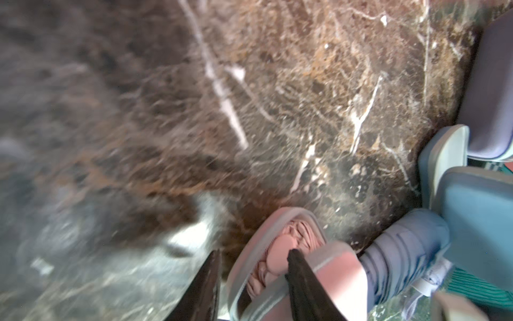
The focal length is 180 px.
Of the gripper's right or left sides in the wrist camera view, which one lacks the blue umbrella at 402,250?
A. left B. right
Answer:
A
Reading the picture like a line of English text, which of the pink umbrella at 280,247 or the blue umbrella at 402,250 would you reach first?
A. the blue umbrella B. the pink umbrella
Answer:
B
